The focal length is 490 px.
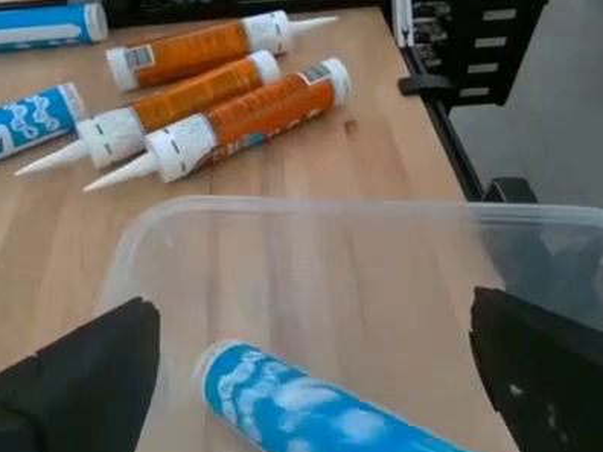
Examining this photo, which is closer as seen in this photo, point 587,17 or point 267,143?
point 267,143

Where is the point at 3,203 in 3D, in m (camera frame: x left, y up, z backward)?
(0.289, 0.022, -0.455)

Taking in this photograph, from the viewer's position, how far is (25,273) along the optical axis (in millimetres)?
404

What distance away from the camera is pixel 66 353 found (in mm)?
73

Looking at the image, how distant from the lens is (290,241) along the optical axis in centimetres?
26.7

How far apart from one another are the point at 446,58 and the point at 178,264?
2.074 ft

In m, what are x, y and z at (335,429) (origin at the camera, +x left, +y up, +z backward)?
(-0.017, -0.104, -0.255)

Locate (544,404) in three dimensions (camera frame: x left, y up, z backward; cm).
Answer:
(-4.0, -2.9, -8.5)

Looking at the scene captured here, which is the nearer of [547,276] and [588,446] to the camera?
[588,446]

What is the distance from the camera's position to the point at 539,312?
92 mm

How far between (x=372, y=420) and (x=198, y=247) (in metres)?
0.129

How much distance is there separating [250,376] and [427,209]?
14.3cm

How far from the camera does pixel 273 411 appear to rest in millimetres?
275

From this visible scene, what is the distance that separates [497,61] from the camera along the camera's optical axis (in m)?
0.772

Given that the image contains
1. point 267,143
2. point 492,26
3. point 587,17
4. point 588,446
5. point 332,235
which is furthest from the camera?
point 587,17

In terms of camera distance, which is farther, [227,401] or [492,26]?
[492,26]

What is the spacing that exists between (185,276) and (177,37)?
1.252 feet

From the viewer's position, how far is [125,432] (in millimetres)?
84

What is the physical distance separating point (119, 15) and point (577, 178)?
1.618m

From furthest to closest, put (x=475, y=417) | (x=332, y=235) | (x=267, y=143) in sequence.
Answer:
(x=267, y=143), (x=475, y=417), (x=332, y=235)

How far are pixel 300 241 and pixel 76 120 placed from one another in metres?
0.355

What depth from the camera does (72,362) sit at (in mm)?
70

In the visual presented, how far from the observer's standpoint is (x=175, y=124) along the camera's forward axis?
1.500 feet
